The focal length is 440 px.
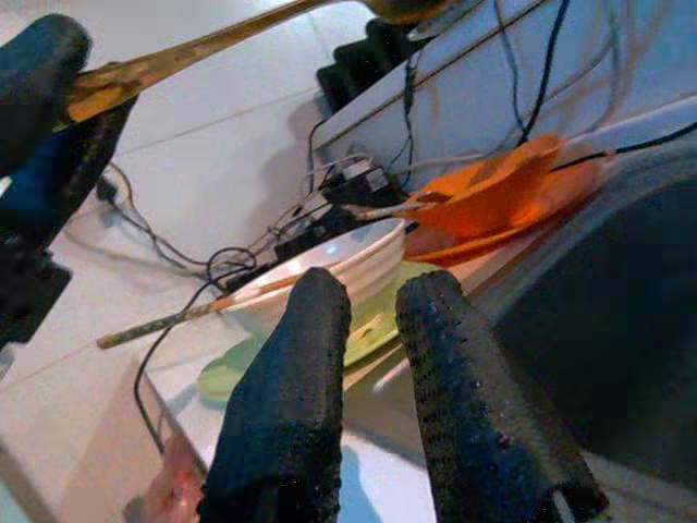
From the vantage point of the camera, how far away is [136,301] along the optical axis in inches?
31.35

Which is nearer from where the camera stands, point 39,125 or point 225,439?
point 225,439

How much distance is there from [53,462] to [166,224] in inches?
17.46

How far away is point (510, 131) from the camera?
58.0cm

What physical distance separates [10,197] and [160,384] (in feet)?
1.314

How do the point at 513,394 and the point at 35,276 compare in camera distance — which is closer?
the point at 513,394

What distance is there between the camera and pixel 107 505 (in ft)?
2.490

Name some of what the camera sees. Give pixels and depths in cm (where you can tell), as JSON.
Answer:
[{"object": "white bowl", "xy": [327, 256]}, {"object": "spoon", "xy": [218, 44], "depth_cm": 16.5}]

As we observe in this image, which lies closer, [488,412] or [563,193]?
[488,412]

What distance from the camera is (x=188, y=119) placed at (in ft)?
2.805

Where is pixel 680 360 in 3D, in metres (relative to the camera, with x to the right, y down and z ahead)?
(0.273, 0.086, 0.356)

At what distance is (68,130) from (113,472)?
2.663ft

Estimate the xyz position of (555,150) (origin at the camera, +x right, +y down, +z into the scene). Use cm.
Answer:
(18.8, -9.5, 39.4)

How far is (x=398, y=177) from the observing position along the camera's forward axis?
81.6 centimetres

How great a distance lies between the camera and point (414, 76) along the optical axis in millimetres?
649

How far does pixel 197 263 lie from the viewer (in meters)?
0.845

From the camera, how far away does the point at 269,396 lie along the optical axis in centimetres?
6.3

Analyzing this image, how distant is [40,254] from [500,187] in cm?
34.3
